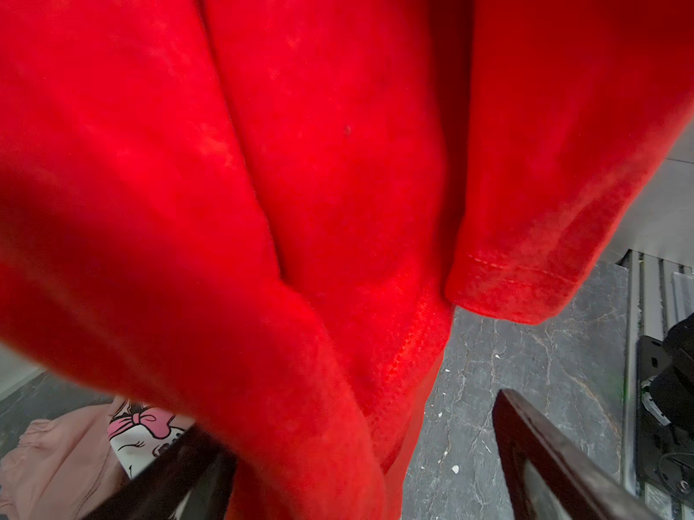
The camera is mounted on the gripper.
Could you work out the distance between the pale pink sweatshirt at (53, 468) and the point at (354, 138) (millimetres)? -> 485 mm
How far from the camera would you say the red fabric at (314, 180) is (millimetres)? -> 67 mm
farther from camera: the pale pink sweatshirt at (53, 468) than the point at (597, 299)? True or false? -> false
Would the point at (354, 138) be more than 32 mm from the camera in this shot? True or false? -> true
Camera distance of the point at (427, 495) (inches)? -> 12.5 in
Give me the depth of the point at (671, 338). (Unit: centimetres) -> 29.1 cm
